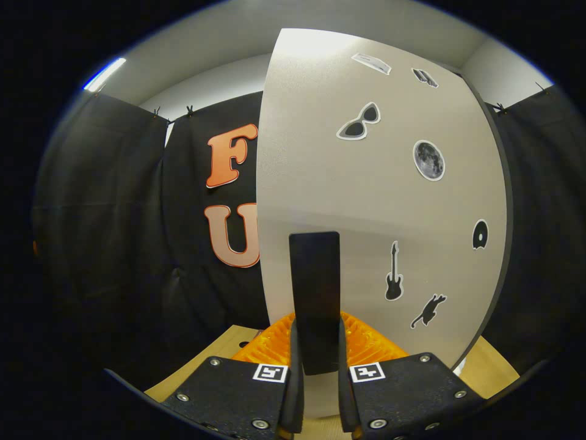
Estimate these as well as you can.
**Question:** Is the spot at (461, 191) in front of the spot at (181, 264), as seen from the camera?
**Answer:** yes

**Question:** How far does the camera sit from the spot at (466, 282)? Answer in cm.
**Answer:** Depth: 16.1 centimetres.

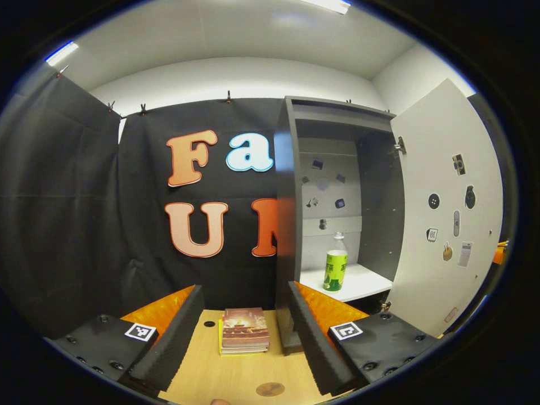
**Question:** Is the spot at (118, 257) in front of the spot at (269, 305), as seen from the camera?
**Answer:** yes

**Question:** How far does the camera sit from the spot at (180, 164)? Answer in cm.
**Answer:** Depth: 83.8 centimetres.

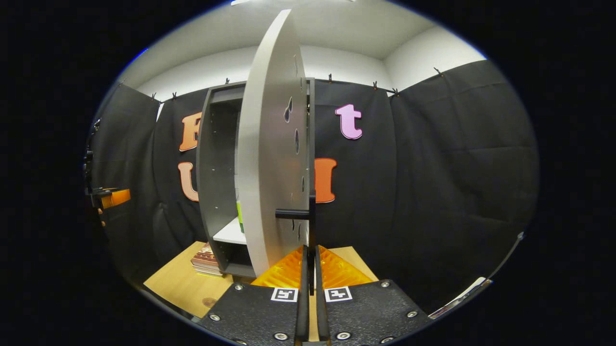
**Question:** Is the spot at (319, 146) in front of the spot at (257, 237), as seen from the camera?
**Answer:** no

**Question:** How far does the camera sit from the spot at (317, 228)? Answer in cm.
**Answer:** Depth: 96.2 centimetres.

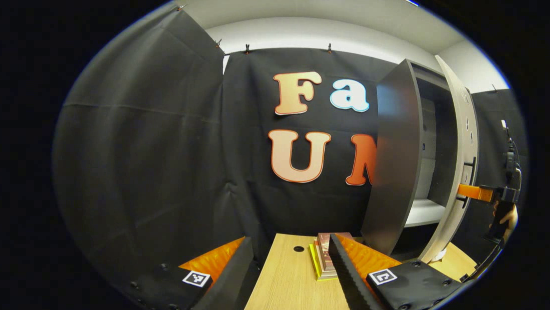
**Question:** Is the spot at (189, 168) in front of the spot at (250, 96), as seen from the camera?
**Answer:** yes

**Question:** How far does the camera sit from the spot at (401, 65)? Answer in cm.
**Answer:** Depth: 35.2 centimetres.

